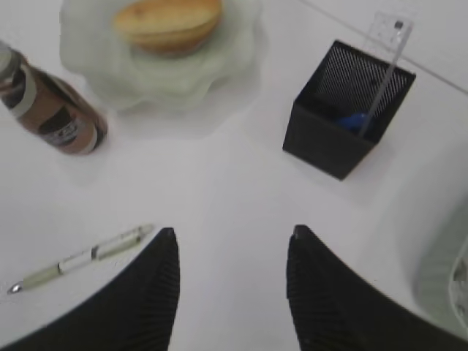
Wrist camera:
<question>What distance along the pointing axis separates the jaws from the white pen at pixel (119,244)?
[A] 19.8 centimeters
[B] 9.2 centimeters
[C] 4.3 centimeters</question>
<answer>[A] 19.8 centimeters</answer>
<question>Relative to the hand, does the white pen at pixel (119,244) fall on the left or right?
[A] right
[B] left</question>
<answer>[B] left</answer>
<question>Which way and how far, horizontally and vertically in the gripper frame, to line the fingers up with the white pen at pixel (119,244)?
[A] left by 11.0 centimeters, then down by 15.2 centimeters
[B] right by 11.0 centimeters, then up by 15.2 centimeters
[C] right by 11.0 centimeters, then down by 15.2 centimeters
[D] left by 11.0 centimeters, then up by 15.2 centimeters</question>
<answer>[A] left by 11.0 centimeters, then down by 15.2 centimeters</answer>
